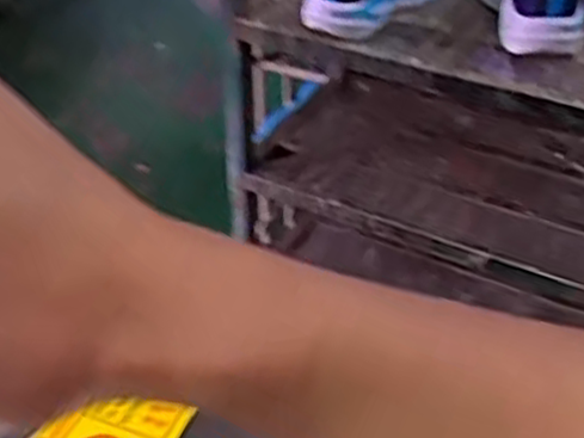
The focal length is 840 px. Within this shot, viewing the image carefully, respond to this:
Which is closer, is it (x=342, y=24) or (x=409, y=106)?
(x=342, y=24)

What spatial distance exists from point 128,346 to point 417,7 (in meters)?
0.859

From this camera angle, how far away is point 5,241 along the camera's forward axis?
0.138 m

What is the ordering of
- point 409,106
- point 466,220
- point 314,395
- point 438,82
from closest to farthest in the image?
point 314,395
point 438,82
point 466,220
point 409,106

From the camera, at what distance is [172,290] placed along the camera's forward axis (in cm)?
16.4

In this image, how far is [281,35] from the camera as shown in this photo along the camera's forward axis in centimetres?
92.6

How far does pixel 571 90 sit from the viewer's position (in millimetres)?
821

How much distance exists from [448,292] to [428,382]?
0.991 m

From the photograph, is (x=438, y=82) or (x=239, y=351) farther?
(x=438, y=82)

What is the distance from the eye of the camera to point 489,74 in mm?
840

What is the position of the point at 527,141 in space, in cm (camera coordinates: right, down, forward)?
(29.6, -9.7, 106.8)

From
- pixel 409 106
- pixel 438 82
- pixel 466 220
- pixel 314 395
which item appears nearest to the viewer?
pixel 314 395

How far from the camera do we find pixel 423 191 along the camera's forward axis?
1.034 m

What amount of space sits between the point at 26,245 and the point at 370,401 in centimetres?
8.6

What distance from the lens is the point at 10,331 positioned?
13.7 cm

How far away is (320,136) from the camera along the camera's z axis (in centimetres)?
124.1

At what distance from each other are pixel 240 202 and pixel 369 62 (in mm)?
301

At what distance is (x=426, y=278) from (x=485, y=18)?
390mm

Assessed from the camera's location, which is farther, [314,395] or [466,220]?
[466,220]

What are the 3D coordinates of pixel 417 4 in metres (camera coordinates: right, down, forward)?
(0.141, -0.241, 0.957)

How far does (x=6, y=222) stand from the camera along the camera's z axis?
0.457ft

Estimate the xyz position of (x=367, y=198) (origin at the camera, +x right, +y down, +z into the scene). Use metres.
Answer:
(0.091, -0.024, 1.015)

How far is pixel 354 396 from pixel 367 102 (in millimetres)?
1006
